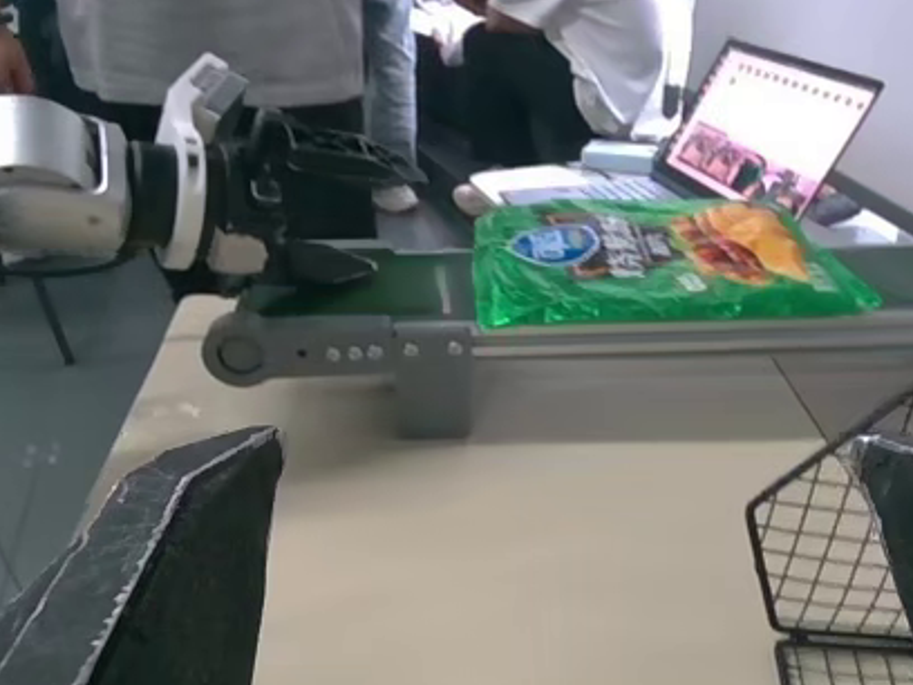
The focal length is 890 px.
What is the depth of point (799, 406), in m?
0.553
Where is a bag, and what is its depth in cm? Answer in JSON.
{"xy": [567, 260], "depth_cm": 53.7}
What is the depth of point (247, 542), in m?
0.087
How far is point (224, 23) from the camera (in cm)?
99.5
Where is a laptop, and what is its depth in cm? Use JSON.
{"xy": [770, 124], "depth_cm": 108.5}
